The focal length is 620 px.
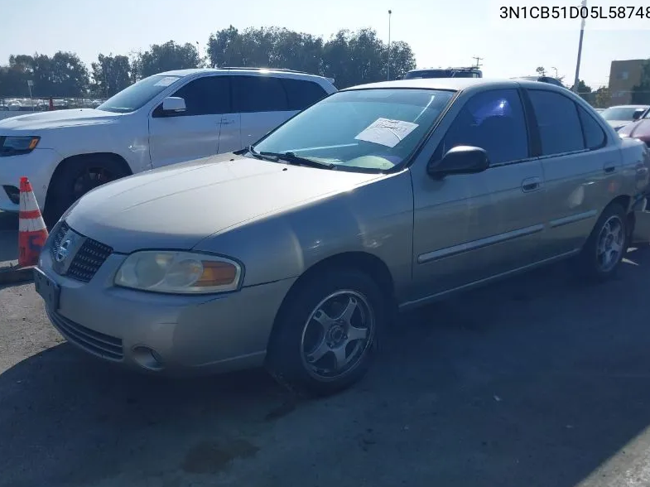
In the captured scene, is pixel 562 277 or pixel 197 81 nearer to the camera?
pixel 562 277

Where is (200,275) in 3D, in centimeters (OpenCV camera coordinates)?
(-58, 15, 291)

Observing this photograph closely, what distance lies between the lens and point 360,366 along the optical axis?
3522mm

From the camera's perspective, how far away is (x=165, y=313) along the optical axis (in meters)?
2.86

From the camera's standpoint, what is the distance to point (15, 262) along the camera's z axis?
577 cm

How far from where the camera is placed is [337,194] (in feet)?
11.0

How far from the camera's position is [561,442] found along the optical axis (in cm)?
299

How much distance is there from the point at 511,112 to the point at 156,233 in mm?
2760

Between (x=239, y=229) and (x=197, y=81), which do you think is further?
(x=197, y=81)

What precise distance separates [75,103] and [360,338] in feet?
89.0

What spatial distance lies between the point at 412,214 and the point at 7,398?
2.44 m

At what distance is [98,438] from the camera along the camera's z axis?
117 inches

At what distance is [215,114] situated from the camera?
25.5ft

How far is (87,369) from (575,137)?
3977 millimetres

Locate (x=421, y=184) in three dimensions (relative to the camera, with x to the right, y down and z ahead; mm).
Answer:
(576, -351, 3692)

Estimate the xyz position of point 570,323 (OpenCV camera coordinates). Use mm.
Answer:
(1818, 591, 4570)

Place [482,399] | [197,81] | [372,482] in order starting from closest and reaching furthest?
[372,482], [482,399], [197,81]

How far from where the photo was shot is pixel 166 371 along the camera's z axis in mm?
2980

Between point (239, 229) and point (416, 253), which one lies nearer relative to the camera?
point (239, 229)

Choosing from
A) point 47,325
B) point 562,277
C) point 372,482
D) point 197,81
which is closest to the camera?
point 372,482

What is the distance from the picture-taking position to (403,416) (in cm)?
321

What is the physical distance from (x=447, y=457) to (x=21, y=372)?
2473mm

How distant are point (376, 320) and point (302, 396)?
60 cm
